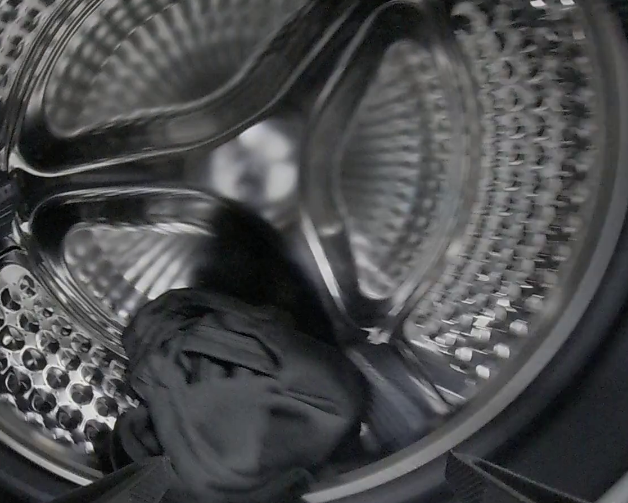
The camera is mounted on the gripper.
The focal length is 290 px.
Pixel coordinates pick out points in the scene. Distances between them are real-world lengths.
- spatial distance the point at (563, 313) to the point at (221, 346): 8 in
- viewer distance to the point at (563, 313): 5 in
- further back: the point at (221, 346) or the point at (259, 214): the point at (259, 214)
